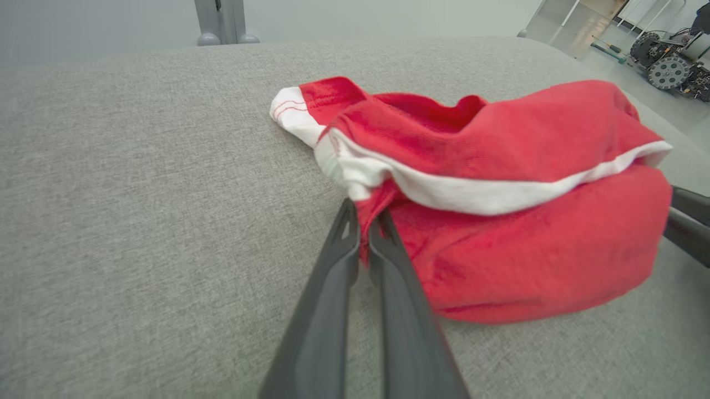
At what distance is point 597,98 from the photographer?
12.8cm

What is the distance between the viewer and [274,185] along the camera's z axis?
5.72 inches

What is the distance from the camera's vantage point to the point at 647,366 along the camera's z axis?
0.437 ft

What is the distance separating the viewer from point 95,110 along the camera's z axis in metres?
0.156

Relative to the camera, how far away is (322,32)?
56.6 centimetres

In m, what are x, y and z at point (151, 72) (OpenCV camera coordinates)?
(-0.148, -0.086, 0.192)

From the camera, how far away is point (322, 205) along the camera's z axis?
0.472 feet

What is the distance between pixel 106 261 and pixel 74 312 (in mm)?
21

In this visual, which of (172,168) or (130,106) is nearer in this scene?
(172,168)

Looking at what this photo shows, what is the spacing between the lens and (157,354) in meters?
0.093

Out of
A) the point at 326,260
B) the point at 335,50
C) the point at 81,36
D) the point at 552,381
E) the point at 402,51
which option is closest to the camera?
the point at 326,260

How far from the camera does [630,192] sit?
4.58 inches

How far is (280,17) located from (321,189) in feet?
1.642

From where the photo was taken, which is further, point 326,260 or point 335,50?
point 335,50

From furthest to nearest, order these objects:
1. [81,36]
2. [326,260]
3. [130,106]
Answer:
[81,36], [130,106], [326,260]

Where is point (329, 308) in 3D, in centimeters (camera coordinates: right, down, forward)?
(-0.6, 2.7, 6.2)

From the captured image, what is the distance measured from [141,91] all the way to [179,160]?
0.248ft

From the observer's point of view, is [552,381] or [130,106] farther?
[130,106]

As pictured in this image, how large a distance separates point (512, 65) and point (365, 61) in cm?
20.6

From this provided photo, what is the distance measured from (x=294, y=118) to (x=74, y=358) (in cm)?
14.0

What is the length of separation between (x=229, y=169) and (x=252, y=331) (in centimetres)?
8.3

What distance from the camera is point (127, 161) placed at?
13.7 cm

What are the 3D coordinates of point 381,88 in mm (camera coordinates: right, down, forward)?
(23, -87, 230)
